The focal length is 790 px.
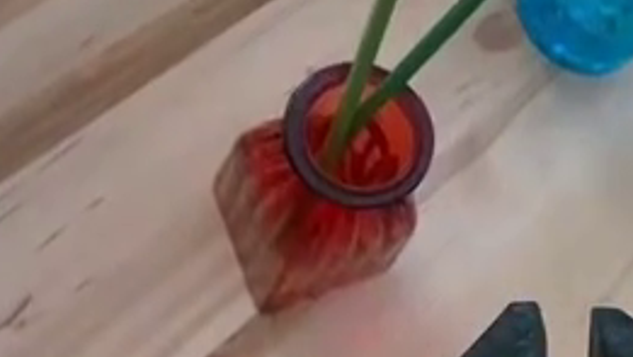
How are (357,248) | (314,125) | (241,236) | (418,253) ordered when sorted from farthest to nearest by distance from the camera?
(418,253), (241,236), (357,248), (314,125)

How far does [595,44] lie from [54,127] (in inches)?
8.04

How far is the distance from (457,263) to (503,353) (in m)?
0.223

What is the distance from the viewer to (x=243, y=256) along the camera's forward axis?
282mm

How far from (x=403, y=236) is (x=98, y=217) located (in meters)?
0.111

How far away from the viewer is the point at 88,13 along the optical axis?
31.1 centimetres

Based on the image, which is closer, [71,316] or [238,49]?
[71,316]

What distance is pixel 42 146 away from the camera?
0.973 ft

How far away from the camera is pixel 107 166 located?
29.8cm

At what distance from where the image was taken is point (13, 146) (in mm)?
295

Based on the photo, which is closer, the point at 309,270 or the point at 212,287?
the point at 309,270

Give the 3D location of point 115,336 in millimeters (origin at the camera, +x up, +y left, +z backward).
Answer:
(-53, 65, -283)

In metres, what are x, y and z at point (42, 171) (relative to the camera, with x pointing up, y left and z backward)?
(0.002, 0.090, -0.295)

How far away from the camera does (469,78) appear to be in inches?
12.82

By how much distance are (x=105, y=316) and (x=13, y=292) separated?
0.029m

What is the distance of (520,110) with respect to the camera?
325 mm

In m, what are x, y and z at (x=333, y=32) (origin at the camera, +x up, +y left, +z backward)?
(0.058, -0.008, -0.322)

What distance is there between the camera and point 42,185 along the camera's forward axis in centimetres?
29.3

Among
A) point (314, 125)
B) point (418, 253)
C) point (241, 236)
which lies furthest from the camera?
point (418, 253)

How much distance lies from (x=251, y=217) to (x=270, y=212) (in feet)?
0.079

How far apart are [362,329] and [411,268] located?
0.030 meters

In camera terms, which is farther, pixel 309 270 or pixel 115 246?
pixel 115 246

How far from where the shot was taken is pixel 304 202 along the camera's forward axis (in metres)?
0.213
